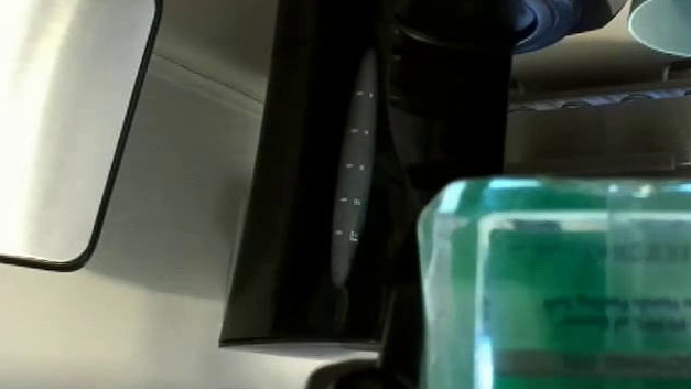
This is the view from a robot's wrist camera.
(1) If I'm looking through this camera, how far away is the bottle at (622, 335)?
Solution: 12.5 cm
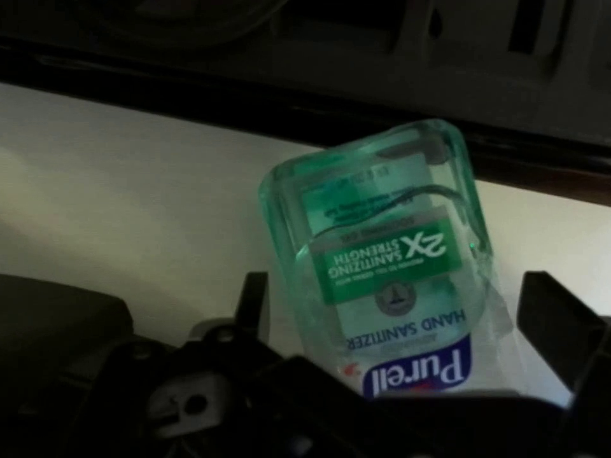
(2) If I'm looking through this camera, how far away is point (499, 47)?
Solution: 15.5 cm
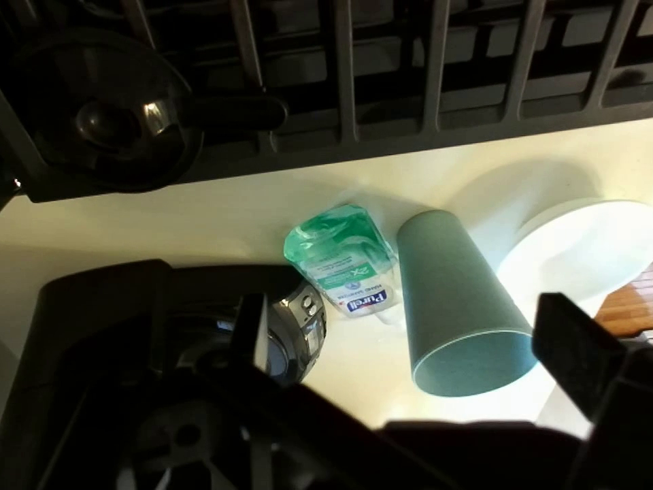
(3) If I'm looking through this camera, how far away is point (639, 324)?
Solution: 194.7 cm
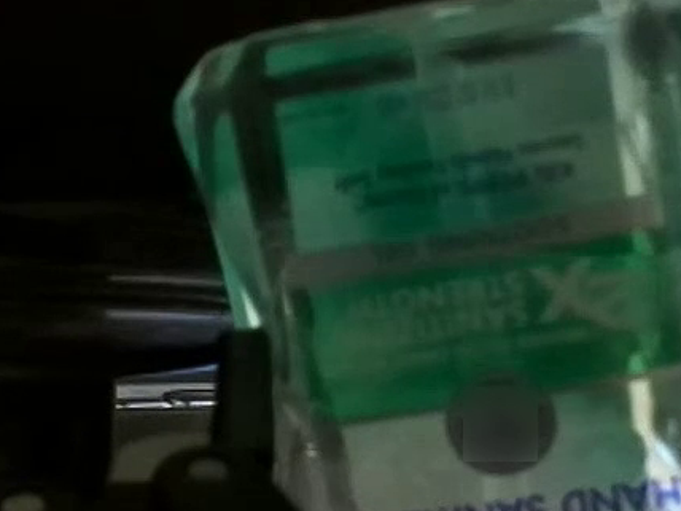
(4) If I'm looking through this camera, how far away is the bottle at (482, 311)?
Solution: 14.3 cm
